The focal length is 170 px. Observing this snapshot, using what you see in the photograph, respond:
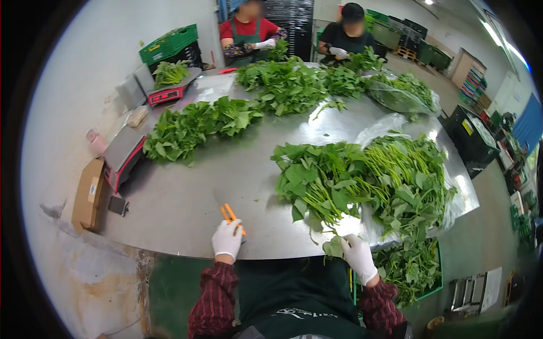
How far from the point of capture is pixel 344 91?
0.89 metres

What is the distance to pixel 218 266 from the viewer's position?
0.37m

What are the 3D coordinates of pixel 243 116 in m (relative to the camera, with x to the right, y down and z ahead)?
(-0.177, -0.251, 0.653)

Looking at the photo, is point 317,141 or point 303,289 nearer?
point 303,289

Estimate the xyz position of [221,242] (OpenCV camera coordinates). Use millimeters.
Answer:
(-174, 171, 418)

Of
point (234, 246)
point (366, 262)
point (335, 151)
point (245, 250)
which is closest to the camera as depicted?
point (366, 262)

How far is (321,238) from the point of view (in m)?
0.50

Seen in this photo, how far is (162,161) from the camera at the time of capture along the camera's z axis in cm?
64.3

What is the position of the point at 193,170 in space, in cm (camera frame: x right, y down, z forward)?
(-37.4, -3.3, 62.5)

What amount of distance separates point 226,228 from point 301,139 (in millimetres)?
460

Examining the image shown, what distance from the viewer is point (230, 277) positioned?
360mm

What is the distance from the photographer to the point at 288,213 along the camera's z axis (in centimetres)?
54.7

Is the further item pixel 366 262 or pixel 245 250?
pixel 245 250

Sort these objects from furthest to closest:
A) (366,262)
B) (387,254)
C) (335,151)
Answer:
1. (387,254)
2. (335,151)
3. (366,262)

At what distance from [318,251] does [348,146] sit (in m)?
0.37

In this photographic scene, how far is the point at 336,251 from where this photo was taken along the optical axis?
48.3 cm

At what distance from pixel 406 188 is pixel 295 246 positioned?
0.38 meters

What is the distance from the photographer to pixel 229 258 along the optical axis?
1.296 feet

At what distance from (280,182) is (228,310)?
39.2 centimetres

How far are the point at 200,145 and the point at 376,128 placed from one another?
2.689ft

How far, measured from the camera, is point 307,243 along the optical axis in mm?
496

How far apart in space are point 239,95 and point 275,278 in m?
0.93
